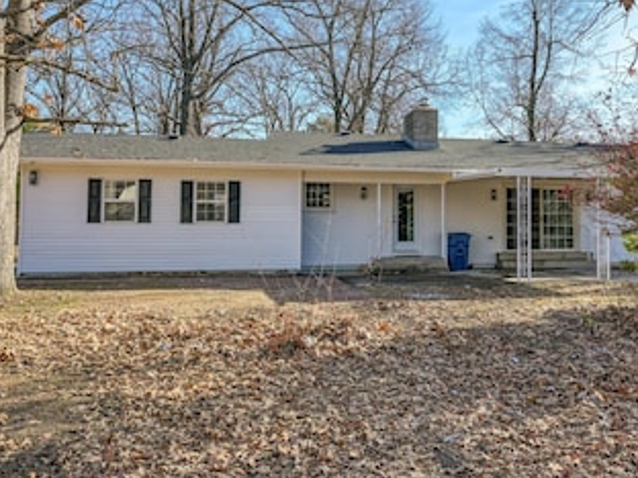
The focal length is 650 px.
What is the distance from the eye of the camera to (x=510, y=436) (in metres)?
4.46

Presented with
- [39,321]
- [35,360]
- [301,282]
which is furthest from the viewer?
[301,282]

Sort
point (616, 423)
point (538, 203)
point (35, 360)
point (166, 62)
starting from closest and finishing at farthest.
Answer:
point (616, 423)
point (35, 360)
point (538, 203)
point (166, 62)

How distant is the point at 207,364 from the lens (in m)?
6.26

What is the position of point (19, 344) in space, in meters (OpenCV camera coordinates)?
(-3.00, 1.04, 7.27)

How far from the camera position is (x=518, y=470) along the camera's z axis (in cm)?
394

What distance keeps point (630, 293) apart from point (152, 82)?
23.4 metres

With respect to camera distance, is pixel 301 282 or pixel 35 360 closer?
pixel 35 360

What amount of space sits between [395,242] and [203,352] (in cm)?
993

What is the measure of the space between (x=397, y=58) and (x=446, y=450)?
25.7 meters

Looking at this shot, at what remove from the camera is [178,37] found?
26206 millimetres

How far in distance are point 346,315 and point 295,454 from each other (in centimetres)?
458

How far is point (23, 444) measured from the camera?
4487 mm

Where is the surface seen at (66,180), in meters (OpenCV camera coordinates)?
(-5.17, -1.27, 14.42)

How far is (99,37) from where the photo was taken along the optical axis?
496 inches

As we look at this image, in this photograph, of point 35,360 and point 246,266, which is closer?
point 35,360

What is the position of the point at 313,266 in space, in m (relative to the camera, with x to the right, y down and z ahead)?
(-0.05, 0.62, 15.53)

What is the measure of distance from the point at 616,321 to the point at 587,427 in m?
3.93

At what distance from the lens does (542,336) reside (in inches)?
292

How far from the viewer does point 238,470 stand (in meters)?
4.02

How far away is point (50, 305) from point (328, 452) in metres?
7.14

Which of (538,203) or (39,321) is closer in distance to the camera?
(39,321)

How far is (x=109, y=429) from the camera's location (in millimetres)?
4677
